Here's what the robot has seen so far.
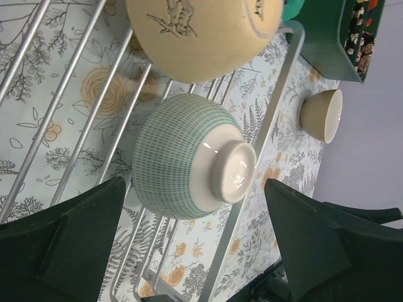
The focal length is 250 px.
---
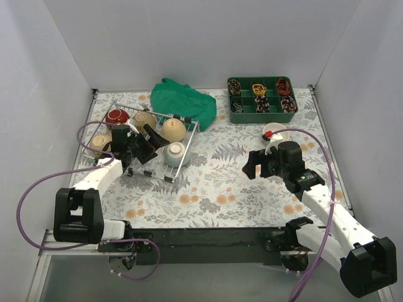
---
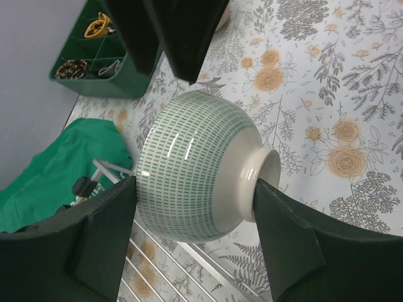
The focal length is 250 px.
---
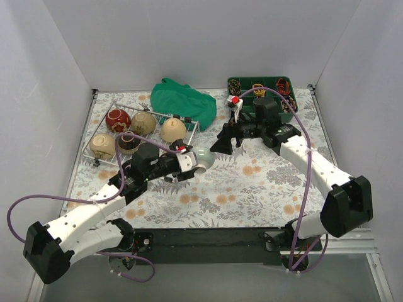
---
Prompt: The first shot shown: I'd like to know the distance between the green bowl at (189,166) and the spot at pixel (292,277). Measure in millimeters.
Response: 82 millimeters

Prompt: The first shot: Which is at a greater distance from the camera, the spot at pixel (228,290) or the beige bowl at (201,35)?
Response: the spot at pixel (228,290)

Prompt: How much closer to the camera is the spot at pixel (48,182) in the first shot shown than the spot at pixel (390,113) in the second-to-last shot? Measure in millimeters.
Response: 115 millimeters

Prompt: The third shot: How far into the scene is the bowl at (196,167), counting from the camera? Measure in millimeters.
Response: 132 millimeters

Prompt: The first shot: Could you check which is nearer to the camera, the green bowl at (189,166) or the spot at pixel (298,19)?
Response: the green bowl at (189,166)

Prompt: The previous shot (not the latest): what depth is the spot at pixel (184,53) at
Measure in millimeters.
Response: 128 millimeters

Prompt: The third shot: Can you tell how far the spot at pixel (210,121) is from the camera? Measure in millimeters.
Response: 141 millimeters

